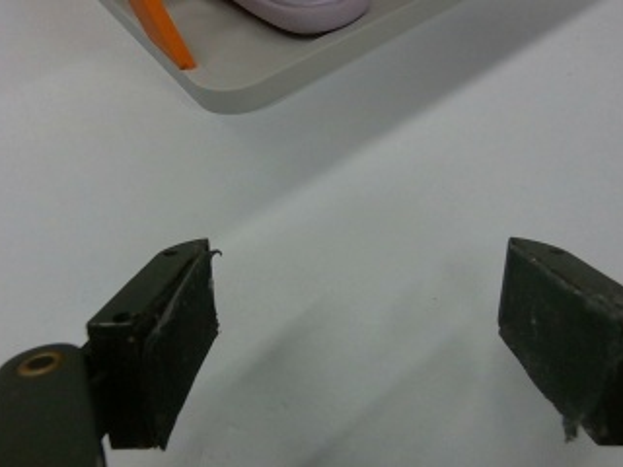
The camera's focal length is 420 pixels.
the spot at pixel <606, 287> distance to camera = 7 centimeters
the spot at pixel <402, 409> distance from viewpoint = 11 centimeters
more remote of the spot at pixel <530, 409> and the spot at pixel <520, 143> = The spot at pixel <520, 143>
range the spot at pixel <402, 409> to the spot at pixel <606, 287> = 6 centimeters
